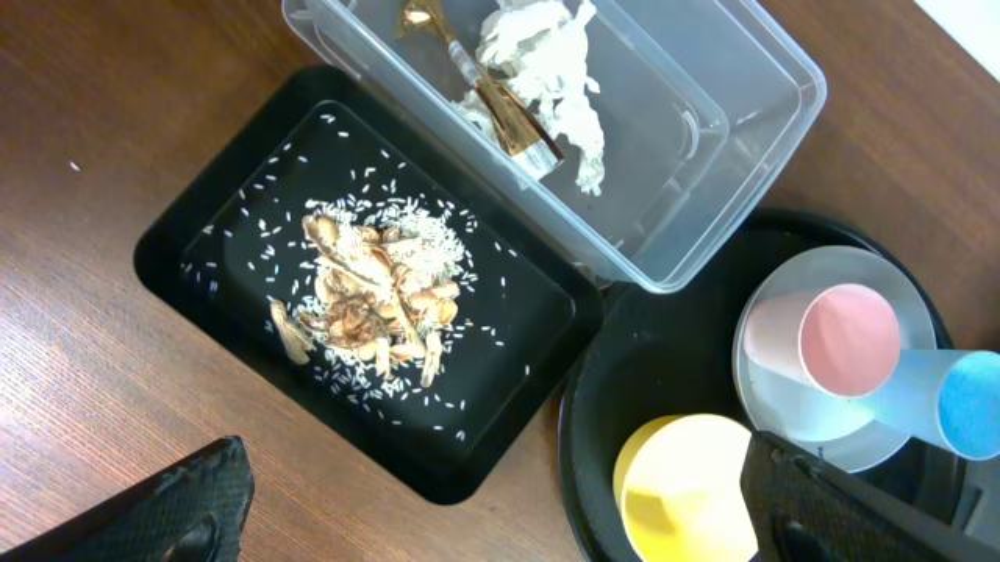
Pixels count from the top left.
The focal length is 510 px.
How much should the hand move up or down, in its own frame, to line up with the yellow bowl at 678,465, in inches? You'd move 9.4 in down.
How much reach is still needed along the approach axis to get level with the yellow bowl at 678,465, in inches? Approx. 9.0 in.
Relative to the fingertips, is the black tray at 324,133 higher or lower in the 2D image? In the 2D image, the black tray at 324,133 appears higher than the fingertips.
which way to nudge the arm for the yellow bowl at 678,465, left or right I'm going with right.
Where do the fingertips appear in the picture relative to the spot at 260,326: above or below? In the picture, the fingertips are below the spot at 260,326.
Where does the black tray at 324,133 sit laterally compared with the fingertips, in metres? 0.129 m left or so.
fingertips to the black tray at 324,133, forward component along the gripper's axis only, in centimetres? Around 30.7 cm to go.
